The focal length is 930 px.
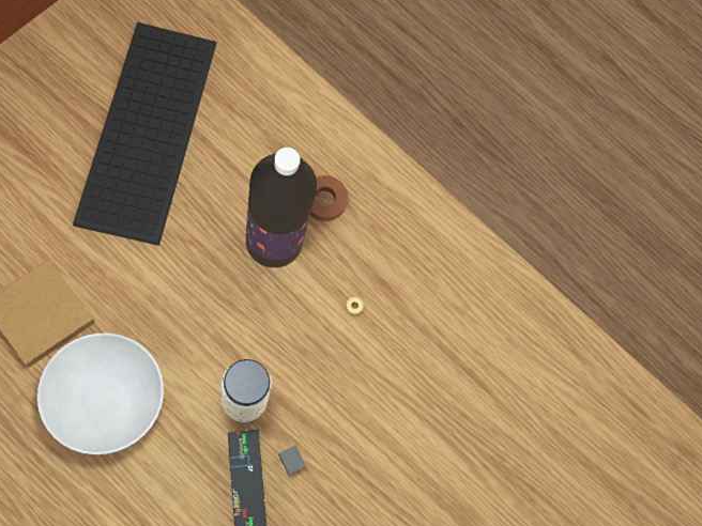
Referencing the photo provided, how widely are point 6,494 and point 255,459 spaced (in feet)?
1.11

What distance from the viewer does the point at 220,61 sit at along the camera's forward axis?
4.998ft

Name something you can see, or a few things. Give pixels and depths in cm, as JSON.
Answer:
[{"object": "box", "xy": [37, 313], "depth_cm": 133.6}, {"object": "bottle", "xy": [279, 207], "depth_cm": 120.1}, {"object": "bowl", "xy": [100, 393], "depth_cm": 133.4}]

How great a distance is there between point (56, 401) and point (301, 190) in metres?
0.46

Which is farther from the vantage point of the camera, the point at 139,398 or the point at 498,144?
the point at 498,144

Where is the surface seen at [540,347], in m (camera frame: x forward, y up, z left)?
(1.446, -0.133, -0.296)

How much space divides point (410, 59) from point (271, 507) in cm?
150.1

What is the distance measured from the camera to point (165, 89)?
4.845 feet

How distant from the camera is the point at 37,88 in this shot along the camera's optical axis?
1467 millimetres

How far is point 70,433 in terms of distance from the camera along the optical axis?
129.2cm

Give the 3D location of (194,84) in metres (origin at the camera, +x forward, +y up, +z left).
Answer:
(1.486, 0.283, 0.249)

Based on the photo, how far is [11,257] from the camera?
54.38 inches

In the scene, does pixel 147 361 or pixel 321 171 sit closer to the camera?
pixel 147 361

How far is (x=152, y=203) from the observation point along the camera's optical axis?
141.7 cm

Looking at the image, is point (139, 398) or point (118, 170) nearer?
point (139, 398)

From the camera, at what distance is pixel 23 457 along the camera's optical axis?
1.30 meters

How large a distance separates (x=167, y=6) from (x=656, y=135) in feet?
4.94

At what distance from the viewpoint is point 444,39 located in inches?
99.59
